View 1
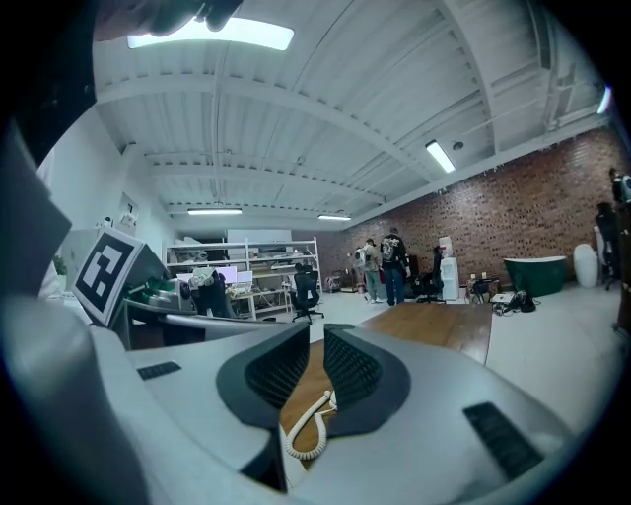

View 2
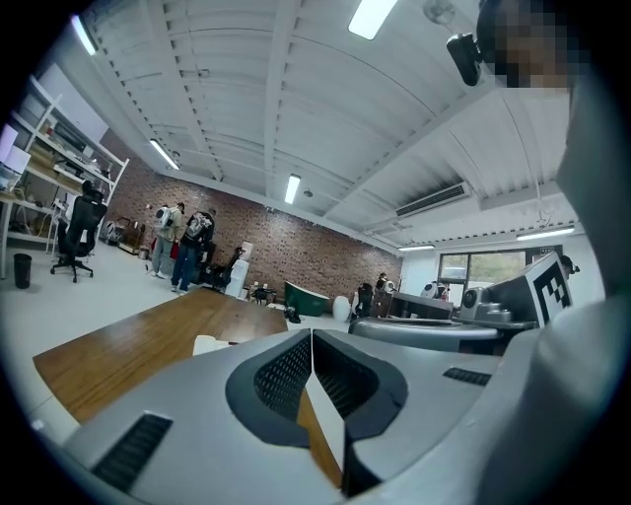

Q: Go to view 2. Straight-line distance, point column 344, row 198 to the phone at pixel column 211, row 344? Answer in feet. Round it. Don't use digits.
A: Ten feet
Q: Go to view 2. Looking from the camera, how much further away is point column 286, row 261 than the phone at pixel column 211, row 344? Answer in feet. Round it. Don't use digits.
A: Twelve feet
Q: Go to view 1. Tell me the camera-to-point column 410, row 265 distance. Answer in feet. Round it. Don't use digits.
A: Eleven feet
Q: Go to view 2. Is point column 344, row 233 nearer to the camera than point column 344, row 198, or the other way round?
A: Point column 344, row 198
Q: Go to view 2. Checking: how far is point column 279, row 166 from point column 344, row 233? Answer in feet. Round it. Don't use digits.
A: Nine feet
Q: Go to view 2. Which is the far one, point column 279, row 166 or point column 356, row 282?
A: Point column 356, row 282
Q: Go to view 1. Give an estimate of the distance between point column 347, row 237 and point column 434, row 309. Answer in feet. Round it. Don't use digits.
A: Seventeen feet
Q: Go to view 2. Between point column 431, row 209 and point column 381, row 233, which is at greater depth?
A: Point column 381, row 233
